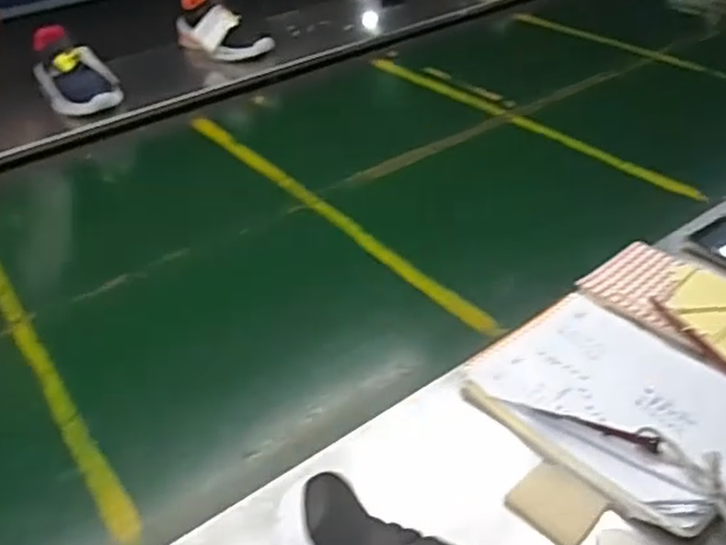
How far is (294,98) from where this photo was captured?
151.4 cm

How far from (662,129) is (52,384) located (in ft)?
3.771

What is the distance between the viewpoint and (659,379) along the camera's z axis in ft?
1.840

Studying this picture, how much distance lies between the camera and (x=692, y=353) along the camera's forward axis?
579 millimetres

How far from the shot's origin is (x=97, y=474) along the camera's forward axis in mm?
606

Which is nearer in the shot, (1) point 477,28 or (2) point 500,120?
(2) point 500,120

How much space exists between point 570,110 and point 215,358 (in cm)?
95.3

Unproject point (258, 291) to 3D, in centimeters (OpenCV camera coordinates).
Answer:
(-12.7, 2.3, 90.9)

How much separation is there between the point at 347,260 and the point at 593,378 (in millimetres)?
420

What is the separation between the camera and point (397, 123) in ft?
4.939

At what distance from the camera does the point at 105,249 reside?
50.33 inches

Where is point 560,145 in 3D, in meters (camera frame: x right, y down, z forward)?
(0.274, -0.176, 0.994)

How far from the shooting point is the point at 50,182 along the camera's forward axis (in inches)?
56.61

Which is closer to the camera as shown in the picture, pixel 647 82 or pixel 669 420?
pixel 669 420

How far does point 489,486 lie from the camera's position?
522 mm

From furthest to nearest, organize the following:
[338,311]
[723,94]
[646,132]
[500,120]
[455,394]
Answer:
[646,132] → [723,94] → [500,120] → [338,311] → [455,394]

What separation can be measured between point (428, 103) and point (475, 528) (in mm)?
1118

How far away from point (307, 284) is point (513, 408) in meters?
0.420

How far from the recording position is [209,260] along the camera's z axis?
89.4cm

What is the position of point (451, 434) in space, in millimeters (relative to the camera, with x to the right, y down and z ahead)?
(69, 125, 566)

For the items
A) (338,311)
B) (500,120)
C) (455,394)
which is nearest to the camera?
(455,394)

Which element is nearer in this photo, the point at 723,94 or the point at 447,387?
the point at 447,387

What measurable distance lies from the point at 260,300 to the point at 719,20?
1.206 m
